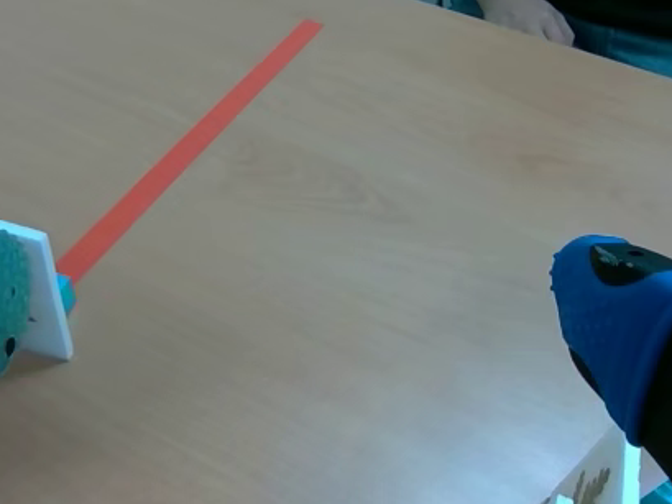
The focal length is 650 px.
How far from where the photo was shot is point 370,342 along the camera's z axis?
366mm

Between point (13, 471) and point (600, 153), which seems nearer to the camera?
point (13, 471)

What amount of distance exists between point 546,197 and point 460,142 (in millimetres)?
78

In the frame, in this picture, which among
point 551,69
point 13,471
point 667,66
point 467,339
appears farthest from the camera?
point 667,66

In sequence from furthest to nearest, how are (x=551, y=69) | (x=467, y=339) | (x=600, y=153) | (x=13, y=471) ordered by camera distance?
(x=551, y=69) → (x=600, y=153) → (x=467, y=339) → (x=13, y=471)

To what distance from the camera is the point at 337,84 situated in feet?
1.71

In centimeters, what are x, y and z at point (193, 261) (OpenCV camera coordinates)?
(-8.7, 0.6, 39.4)

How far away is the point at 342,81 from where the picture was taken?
0.53 m

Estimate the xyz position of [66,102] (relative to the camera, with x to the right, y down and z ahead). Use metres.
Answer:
(-0.201, -0.112, 0.481)

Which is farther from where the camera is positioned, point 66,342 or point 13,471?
point 66,342

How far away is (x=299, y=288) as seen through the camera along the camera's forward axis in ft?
1.27

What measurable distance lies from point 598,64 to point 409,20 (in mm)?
176

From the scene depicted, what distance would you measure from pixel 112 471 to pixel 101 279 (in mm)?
118

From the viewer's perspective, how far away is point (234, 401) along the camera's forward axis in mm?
337

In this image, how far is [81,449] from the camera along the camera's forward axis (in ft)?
1.03

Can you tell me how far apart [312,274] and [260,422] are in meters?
0.10

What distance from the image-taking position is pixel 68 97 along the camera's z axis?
19.11 inches

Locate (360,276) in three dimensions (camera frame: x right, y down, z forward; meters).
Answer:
(0.015, 0.015, 0.396)

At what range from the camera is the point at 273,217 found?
1.386 feet

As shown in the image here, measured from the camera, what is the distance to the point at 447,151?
0.48 m

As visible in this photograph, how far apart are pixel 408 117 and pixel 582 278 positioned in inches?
16.21

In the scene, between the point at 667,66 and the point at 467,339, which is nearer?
the point at 467,339

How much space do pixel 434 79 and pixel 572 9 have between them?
37.7cm
